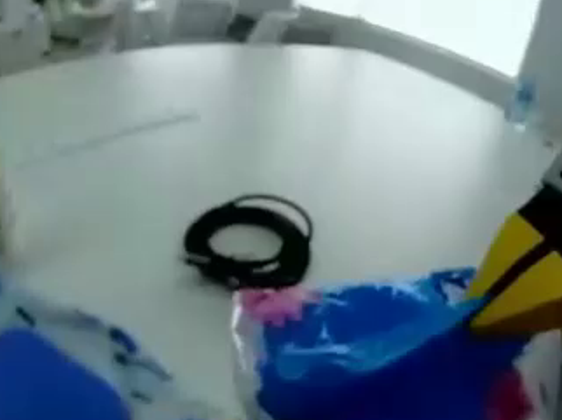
Who's farther from the camera here, point (x=140, y=171) or point (x=330, y=88)? point (x=330, y=88)
depth from camera for point (x=472, y=290)
Measure in cm. Just the number. 12.8
Please tell me the depth of point (x=369, y=63) as seen from the camera. Measure in cm. Just the number. 148.6
Which one's nearer, point (x=473, y=405) or point (x=283, y=274)? point (x=473, y=405)
How far does the camera sit from point (x=184, y=265) in cm? Just the number. 27.7
Measure the straight-line distance from point (x=283, y=274) to point (x=184, y=265). Measure in cm. Just the number. 7.7
how far point (x=369, y=63) from point (x=140, y=171)
Measure in cm. Just the number. 135.8
